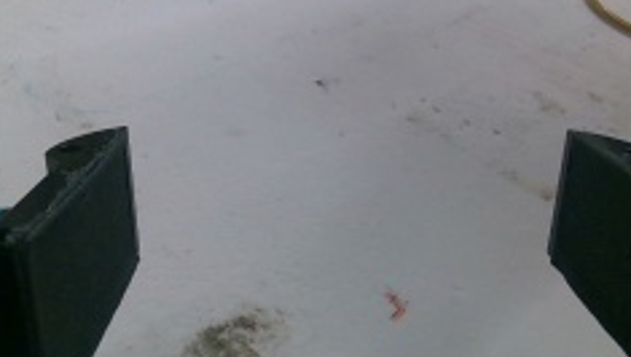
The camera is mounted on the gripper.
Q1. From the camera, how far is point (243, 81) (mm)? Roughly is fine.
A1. 300 mm

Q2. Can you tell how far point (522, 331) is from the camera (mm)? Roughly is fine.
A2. 195 mm

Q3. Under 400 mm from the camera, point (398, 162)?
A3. yes

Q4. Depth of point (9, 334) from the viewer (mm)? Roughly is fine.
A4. 68 mm

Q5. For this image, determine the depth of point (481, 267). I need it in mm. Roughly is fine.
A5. 215 mm

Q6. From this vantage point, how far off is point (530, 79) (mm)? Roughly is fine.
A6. 336 mm

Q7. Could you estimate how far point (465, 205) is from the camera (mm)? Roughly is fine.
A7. 242 mm

